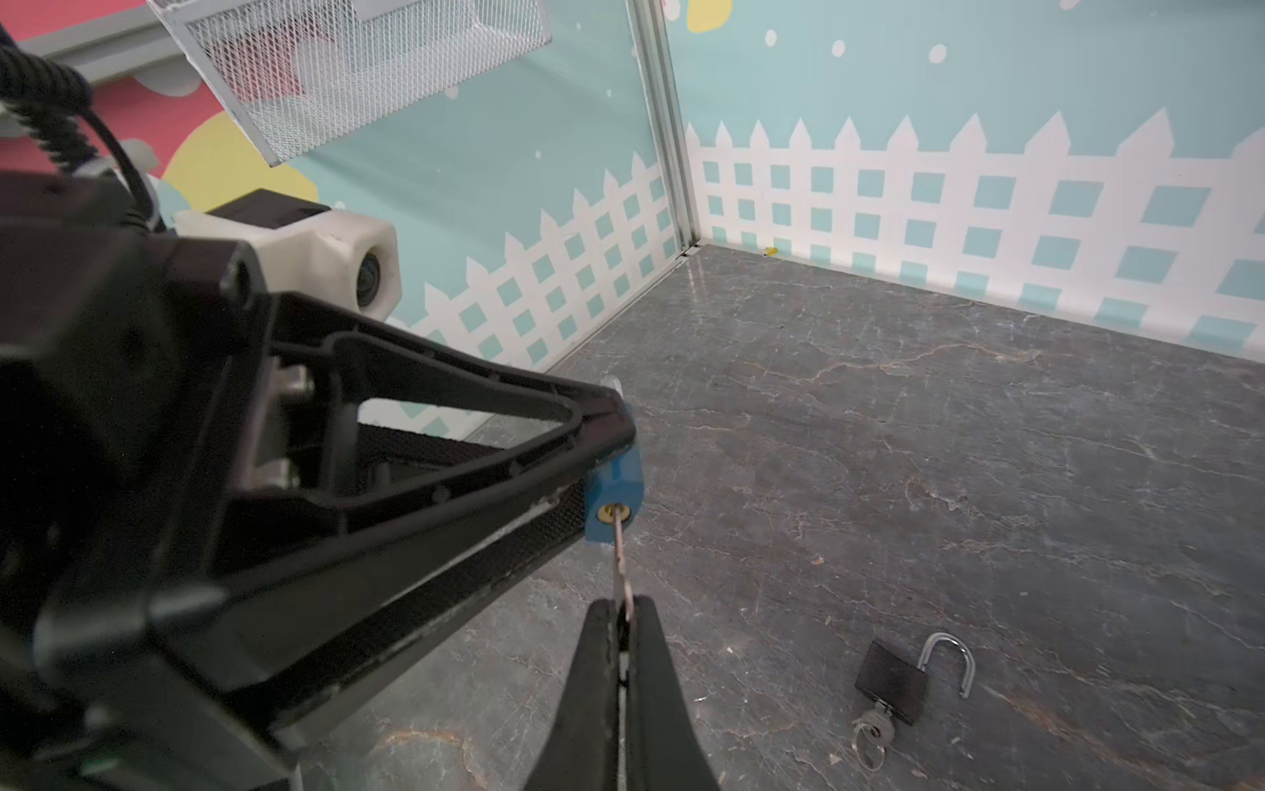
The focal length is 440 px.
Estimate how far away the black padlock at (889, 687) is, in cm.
25.7
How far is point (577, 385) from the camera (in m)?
0.111
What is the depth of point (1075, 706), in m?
0.243
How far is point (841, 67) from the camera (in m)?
0.480
